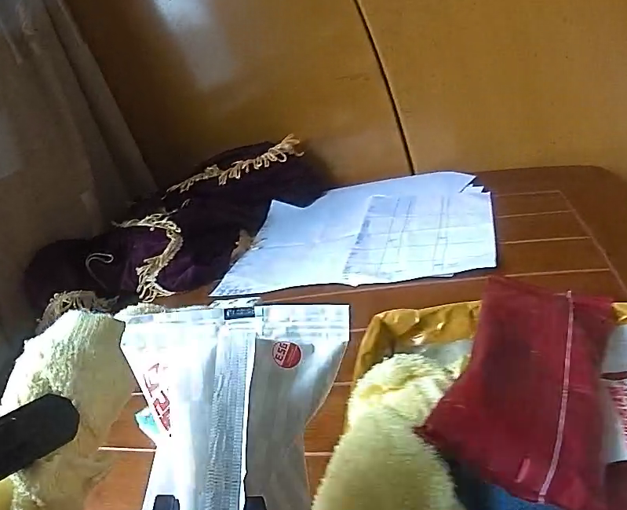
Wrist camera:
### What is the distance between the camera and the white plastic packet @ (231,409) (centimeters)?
11.7 centimeters

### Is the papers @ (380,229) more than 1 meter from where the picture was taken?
No

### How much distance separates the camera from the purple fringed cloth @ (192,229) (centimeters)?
55.0 centimeters

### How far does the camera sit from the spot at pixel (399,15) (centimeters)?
57.3 centimeters

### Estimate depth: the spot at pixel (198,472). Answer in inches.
4.2 inches

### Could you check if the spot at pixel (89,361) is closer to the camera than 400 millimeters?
Yes

